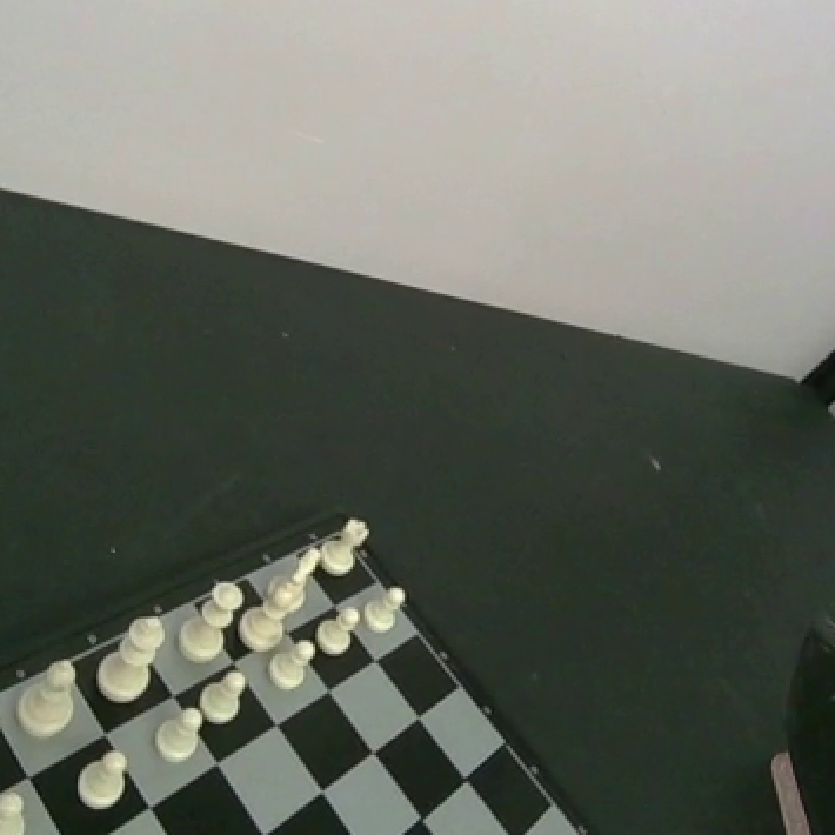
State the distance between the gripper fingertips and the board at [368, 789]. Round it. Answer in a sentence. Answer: Measured from the fingertips, the board at [368, 789] is 31 centimeters away.
